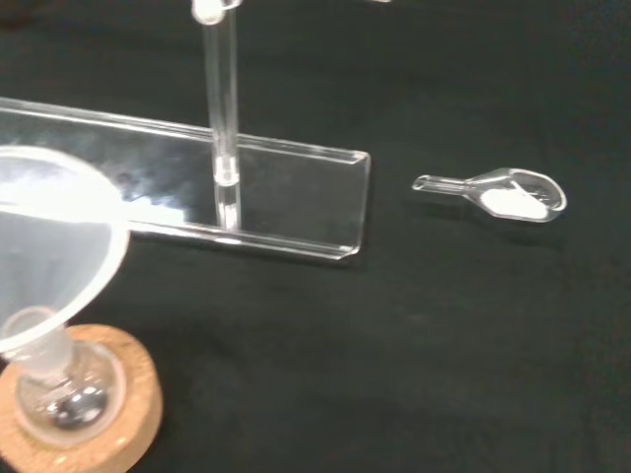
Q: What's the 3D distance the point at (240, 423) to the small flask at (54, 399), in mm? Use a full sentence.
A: Measured in 3D, the distance from the point at (240, 423) to the small flask at (54, 399) is 97 mm.
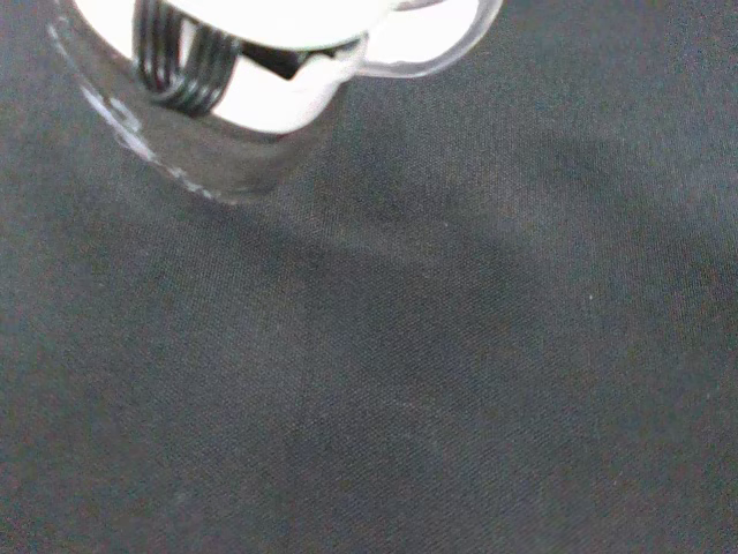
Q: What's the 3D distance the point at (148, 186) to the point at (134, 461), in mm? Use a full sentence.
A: Measured in 3D, the distance from the point at (148, 186) to the point at (134, 461) is 68 mm.
